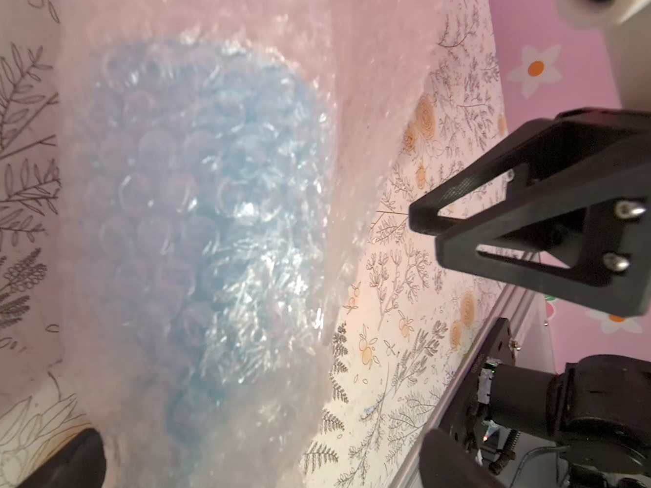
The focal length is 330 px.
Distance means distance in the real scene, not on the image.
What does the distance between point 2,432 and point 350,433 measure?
19.9cm

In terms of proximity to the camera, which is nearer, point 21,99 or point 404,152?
point 21,99

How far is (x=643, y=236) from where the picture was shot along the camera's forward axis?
0.447ft

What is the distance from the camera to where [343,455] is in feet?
0.748

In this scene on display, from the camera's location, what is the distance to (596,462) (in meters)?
0.337

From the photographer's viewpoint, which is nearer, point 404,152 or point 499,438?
point 404,152

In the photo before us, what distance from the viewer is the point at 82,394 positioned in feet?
0.370

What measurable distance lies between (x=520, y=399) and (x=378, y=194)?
26.8 cm

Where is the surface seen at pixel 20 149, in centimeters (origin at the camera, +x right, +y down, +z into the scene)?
(-10.9, -3.2, 10.1)

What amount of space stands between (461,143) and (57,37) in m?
0.365

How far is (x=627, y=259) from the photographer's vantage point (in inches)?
5.43

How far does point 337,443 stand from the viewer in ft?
0.735

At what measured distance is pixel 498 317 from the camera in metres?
0.452

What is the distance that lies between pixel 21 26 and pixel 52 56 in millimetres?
12

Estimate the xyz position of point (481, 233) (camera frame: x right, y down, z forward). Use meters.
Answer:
(0.066, -0.004, 0.159)

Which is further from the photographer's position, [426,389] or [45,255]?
[426,389]

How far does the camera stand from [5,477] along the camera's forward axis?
95 mm

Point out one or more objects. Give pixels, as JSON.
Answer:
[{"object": "wine glass", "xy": [205, 235]}, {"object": "bubble wrap", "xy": [239, 28]}]
